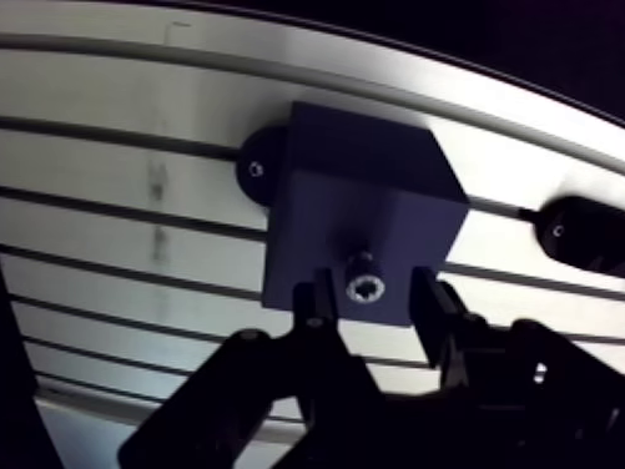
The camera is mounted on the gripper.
Query: Which is nearer to the camera, would you say: point 604,94 or the dark blue block at 367,187?
Result: the dark blue block at 367,187
Query: What's the z-distance of point 43,268 from the camera (mm)?
Result: 296 mm
Query: Which sits in front relative to the camera, point 411,215 or point 44,404?
Result: point 411,215
